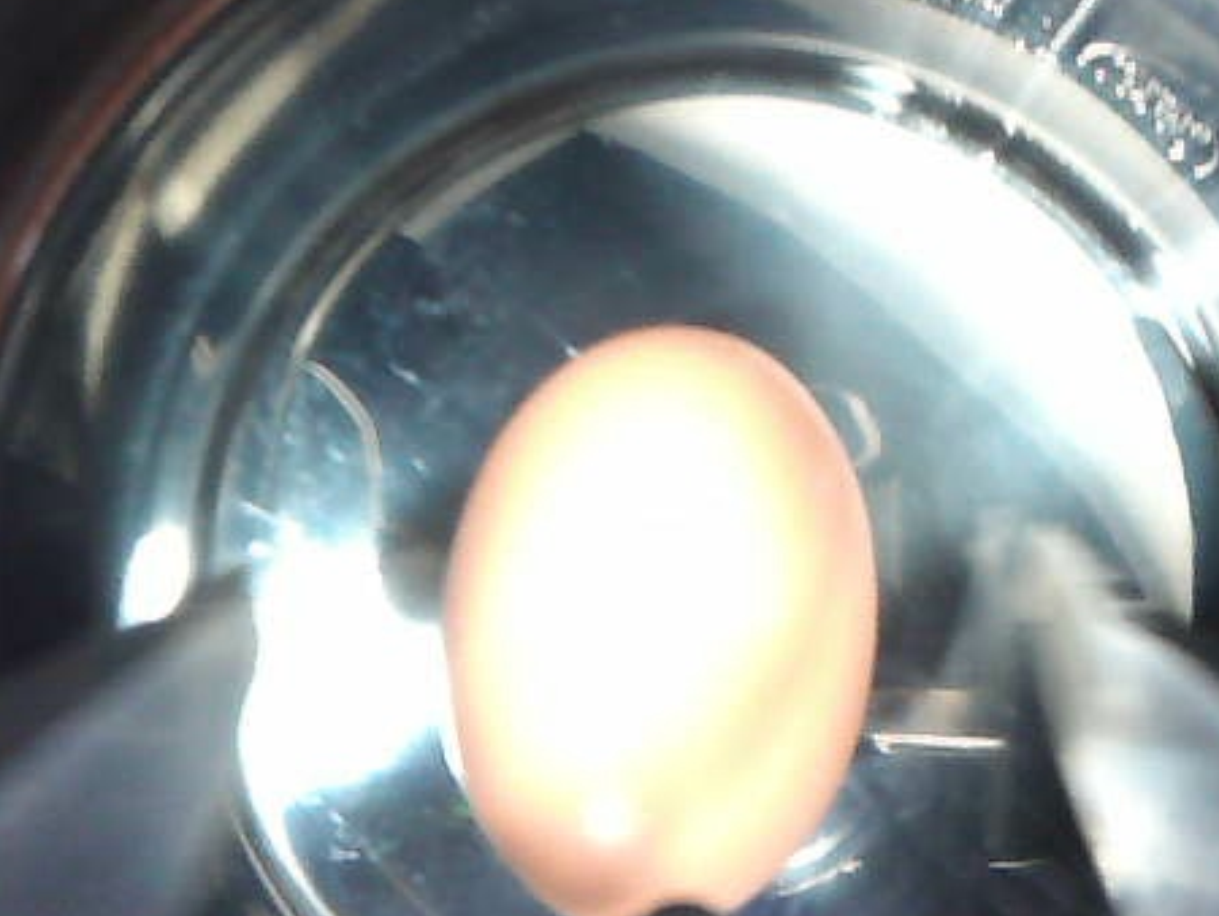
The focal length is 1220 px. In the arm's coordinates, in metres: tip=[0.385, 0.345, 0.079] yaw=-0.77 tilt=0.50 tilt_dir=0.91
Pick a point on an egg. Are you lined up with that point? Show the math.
Egg: pixel (662, 616)
Spot straight below the gripper: (662, 590)
Offset right in the picture ≈ 0.001 m
Offset up in the picture ≈ 0.000 m
Picture right, in the arm's axes = (cos(yaw), sin(yaw)) = (cos(-0.77), sin(-0.77)) = (0.718, -0.696)
Picture up, in the arm's axes = (-sin(yaw), cos(yaw)) = (0.696, 0.718)
Move = offset right × picture right + offset up × picture up = 0.001 × (0.718, -0.696) + 0.000 × (0.696, 0.718) = (0.001, -0.001) m
Goal = tip + move = (0.385, 0.345) + (0.001, -0.001) = (0.386, 0.344) m
Distance to move = √(0.001² + (-0.001)²) = 0.001 m
Lined up (within 0.02 m)? 0.001 < 0.02, so yes
